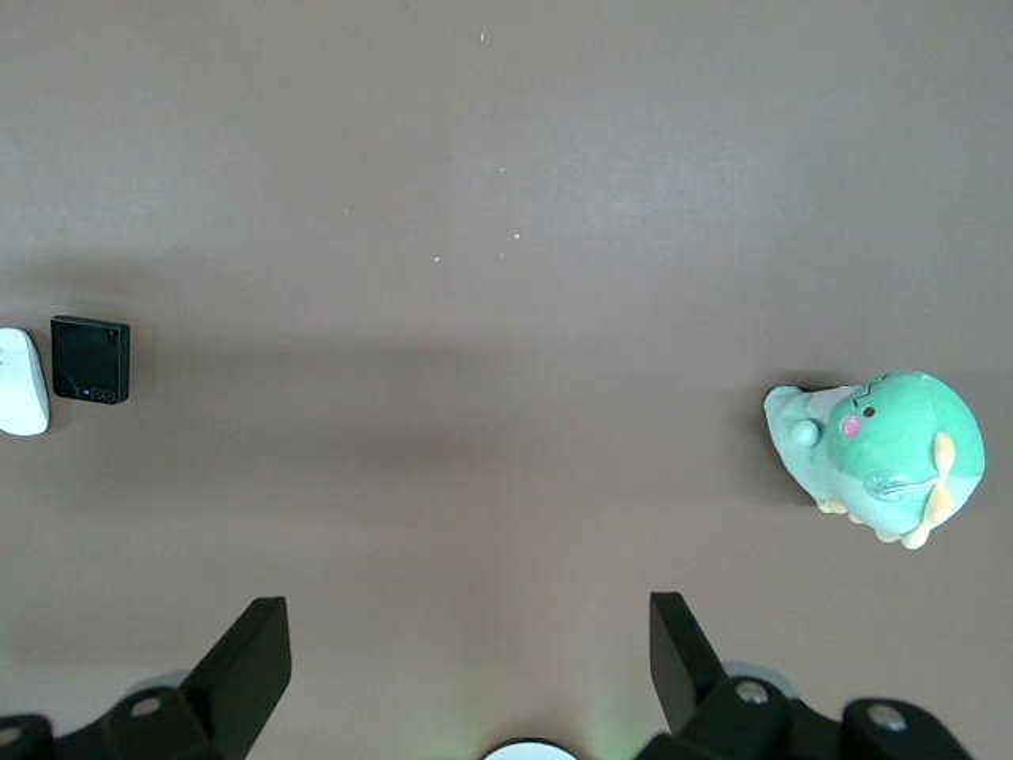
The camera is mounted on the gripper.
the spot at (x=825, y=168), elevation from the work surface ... 0 mm
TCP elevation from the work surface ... 457 mm
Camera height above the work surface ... 604 mm
